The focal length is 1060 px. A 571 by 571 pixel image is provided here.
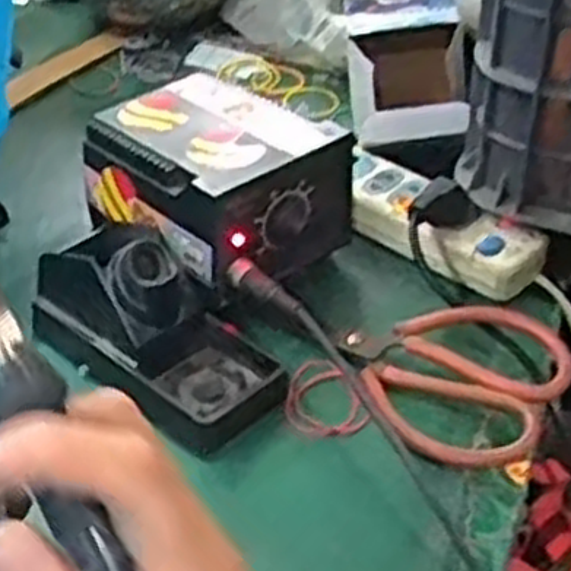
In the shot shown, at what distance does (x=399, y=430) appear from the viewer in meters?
0.57

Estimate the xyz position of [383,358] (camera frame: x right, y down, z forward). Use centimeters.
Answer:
(5.5, 4.2, 60.9)

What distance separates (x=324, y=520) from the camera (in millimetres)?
532

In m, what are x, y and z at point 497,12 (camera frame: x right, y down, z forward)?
(0.111, -0.145, 0.590)

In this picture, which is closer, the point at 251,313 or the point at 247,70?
the point at 251,313

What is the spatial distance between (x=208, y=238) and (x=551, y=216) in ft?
0.66

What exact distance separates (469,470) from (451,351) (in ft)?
0.23

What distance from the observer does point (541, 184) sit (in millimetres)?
633

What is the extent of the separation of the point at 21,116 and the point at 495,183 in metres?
0.36

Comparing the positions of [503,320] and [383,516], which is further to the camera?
[503,320]

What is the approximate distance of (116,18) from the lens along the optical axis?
0.86 metres

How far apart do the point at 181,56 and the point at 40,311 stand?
0.33 metres

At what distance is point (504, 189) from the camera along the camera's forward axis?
654mm

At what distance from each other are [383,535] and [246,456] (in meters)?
0.08

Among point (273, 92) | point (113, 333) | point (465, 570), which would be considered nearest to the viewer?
point (465, 570)

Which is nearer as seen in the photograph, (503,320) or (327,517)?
(327,517)

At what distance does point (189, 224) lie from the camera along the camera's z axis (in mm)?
614

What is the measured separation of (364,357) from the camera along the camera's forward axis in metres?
0.61

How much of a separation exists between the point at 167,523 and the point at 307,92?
1.853ft

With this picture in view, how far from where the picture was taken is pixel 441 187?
2.119 ft

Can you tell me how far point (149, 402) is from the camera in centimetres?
56.5

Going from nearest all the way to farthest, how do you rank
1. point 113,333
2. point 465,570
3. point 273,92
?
point 465,570 < point 113,333 < point 273,92

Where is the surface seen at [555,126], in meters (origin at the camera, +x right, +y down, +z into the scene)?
(0.145, -0.086, 0.602)
